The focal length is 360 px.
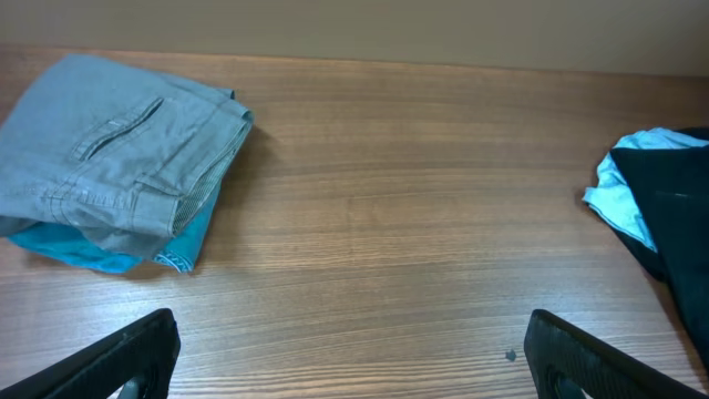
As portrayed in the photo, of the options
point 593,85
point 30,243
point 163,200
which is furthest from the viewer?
point 593,85

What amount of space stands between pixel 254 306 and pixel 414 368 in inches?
8.33

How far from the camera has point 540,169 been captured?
0.61 m

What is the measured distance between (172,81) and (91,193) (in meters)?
0.20

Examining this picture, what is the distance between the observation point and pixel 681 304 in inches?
20.31

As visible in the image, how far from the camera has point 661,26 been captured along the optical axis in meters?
0.65

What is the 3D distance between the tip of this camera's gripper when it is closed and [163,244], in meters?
0.37

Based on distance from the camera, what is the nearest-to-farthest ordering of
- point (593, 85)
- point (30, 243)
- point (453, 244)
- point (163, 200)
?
1. point (163, 200)
2. point (30, 243)
3. point (453, 244)
4. point (593, 85)

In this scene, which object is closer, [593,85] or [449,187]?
[449,187]

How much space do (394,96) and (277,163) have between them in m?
0.24

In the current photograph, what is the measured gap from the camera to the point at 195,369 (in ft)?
1.32

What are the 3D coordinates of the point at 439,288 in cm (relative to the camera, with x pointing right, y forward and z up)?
(11.3, 48.9, -12.0)

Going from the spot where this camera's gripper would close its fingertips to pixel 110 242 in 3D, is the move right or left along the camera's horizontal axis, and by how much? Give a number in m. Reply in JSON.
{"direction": "left", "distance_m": 0.242}

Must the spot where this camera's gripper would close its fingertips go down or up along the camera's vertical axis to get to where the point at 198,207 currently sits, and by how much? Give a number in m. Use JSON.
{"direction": "up", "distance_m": 0.025}

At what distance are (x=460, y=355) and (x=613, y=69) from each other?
2.233 feet

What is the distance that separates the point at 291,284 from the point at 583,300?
1.361ft

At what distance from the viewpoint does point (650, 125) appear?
69.7 cm

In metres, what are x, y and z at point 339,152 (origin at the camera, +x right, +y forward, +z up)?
(-0.025, 0.560, 0.075)

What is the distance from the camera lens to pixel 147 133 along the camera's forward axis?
40.4 cm

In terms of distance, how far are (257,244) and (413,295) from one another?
218 mm

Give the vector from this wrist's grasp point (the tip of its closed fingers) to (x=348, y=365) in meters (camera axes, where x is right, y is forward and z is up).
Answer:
(-0.008, 0.335, -0.164)

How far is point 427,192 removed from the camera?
1.813ft

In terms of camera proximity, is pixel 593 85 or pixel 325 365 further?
pixel 593 85

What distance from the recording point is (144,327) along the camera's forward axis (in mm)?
81

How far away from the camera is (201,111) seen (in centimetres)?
44.4

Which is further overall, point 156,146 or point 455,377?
point 455,377

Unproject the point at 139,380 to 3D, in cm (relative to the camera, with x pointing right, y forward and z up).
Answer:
(-5.0, 8.2, -4.1)
